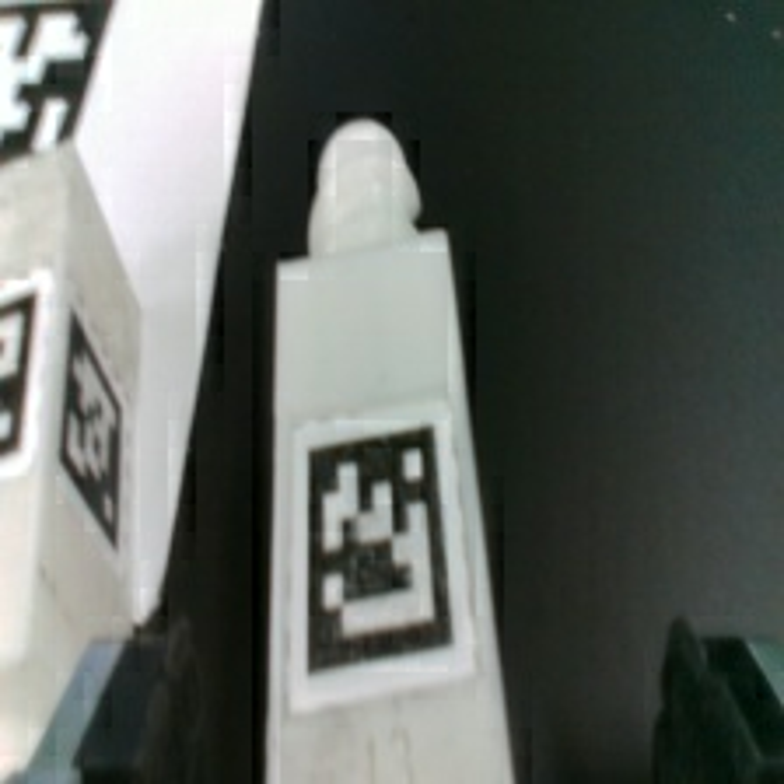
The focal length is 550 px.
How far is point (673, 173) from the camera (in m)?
0.14
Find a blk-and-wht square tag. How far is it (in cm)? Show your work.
Location: (379, 544)
Edge pixels: (309, 553), (441, 544)
Size in pixels = sqrt((441 - 309)^2 + (553 - 544)^2) = 132 px
Actual size ≈ 1.9 cm
Depth = focal length * actual size / size in pixels = 550 * 1.9 / 132 = 7.9 cm
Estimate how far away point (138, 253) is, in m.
0.14
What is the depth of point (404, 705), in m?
0.07
